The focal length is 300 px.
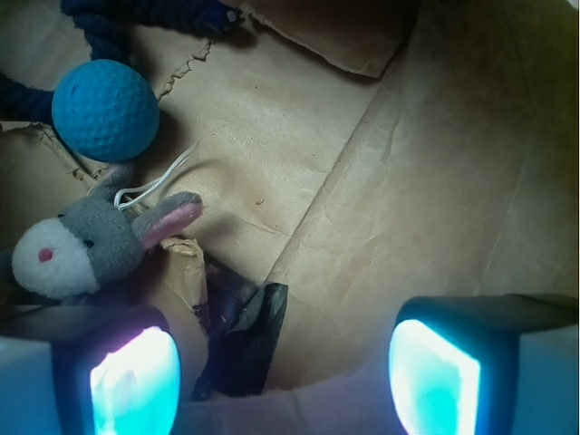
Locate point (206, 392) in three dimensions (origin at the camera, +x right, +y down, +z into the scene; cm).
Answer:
(-2.8, 6.9, 11.7)

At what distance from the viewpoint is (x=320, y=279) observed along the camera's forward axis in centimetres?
12.3

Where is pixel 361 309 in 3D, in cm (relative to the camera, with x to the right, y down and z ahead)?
(3.4, 3.5, 11.8)

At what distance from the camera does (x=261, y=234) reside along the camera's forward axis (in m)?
0.130

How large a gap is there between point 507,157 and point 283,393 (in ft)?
0.441

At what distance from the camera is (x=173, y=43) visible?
0.151 m

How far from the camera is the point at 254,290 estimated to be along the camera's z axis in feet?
0.400

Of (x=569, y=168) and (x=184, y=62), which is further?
(x=184, y=62)

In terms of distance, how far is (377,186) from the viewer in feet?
0.403

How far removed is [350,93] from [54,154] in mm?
146

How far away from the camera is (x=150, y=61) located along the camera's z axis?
0.151m

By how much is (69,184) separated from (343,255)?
0.435ft

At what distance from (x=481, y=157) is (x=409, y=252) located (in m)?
0.051

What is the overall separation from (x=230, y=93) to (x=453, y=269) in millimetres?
126

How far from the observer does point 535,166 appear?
117 mm

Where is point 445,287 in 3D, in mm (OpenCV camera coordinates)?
(67, 26, 115)

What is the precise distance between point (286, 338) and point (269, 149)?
0.082m

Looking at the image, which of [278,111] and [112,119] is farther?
[278,111]

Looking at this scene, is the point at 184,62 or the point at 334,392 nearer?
the point at 334,392

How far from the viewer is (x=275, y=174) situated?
0.134 meters

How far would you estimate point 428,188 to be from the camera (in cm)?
12.0
